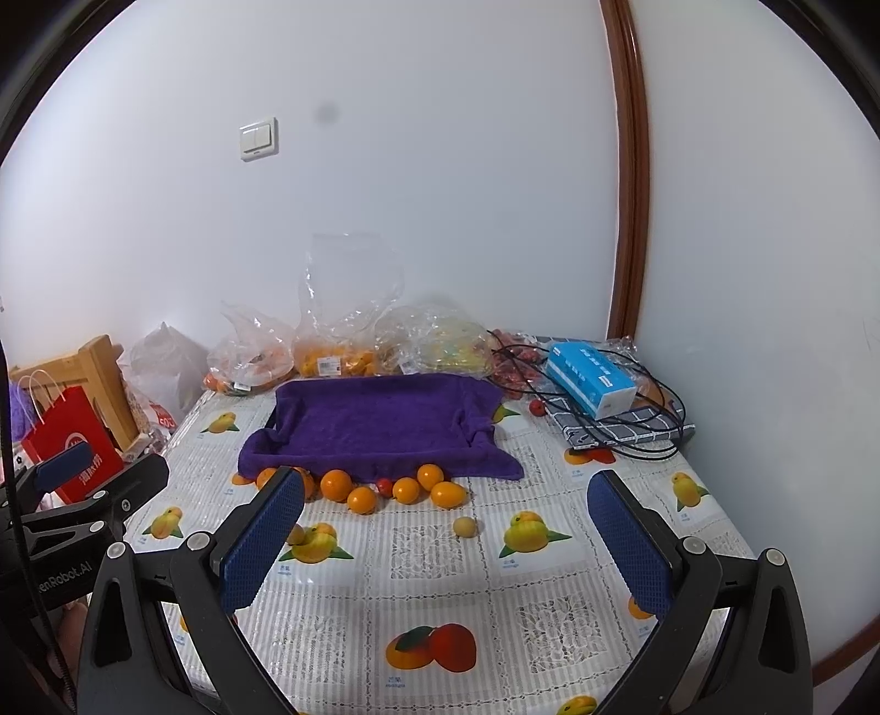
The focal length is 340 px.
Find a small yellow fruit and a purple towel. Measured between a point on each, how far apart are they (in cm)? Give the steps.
Small yellow fruit: at (447, 495), depth ~ 37.9 cm
Purple towel: at (371, 428), depth ~ 51.9 cm
Difference in the image plane ~ 13.2 cm
Depth difference = 51.9 - 37.9 = 14.0 cm
Distance = sqrt(difference in the image plane**2 + depth difference**2) = sqrt(13.2**2 + 14.0**2) = 19.2 cm
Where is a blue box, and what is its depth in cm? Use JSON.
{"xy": [591, 378], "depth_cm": 50.5}
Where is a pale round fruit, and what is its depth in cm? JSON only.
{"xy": [466, 527], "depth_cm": 34.8}
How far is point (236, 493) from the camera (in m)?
0.39
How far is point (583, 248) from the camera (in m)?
0.68
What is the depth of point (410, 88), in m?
0.49
